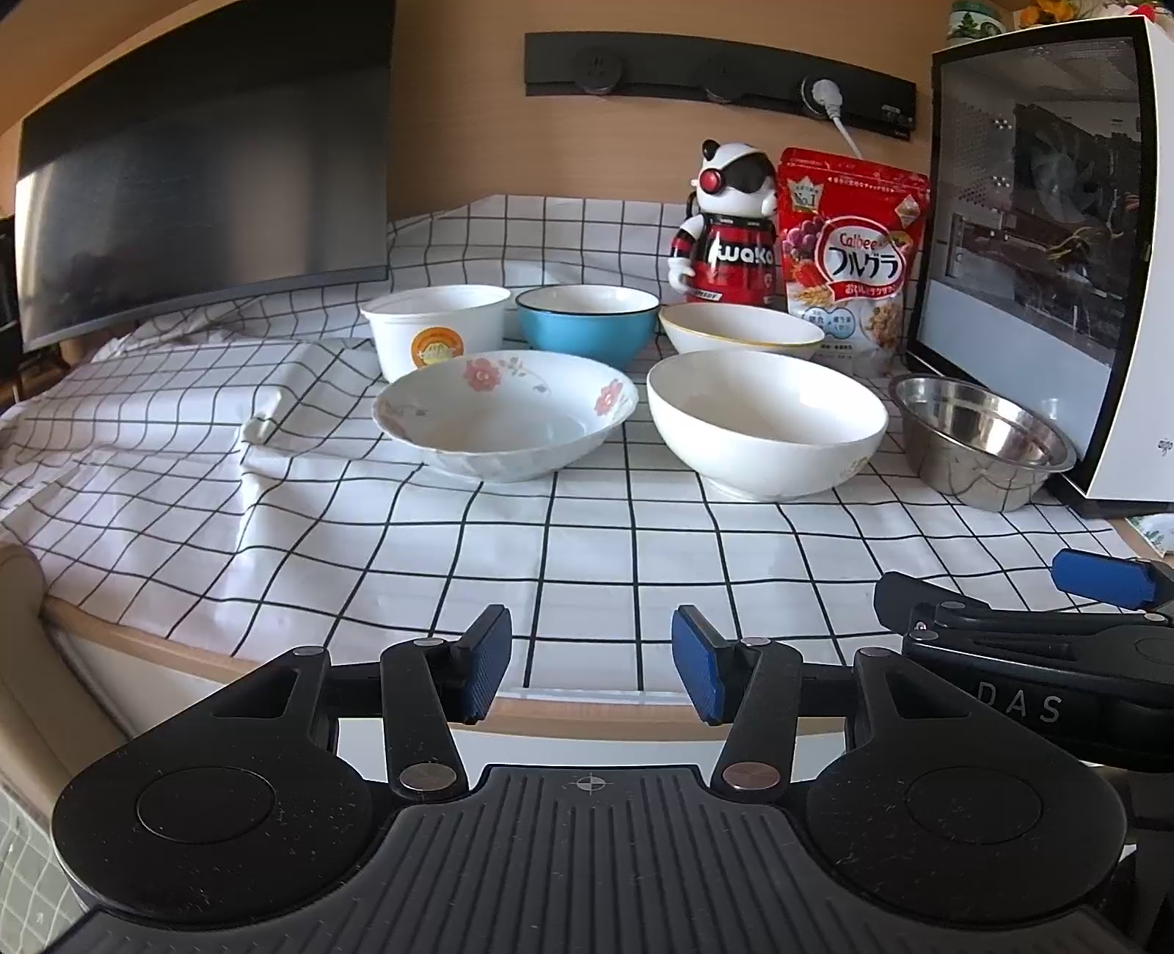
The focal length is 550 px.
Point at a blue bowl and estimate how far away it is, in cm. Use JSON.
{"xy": [588, 319], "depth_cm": 45.8}
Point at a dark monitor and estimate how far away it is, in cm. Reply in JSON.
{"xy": [197, 169], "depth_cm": 46.8}
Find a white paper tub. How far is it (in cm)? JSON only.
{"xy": [437, 326], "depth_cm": 44.2}
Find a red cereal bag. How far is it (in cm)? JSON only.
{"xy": [851, 257], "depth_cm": 52.2}
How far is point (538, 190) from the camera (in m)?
0.612
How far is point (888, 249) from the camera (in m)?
0.531
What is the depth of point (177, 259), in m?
0.518
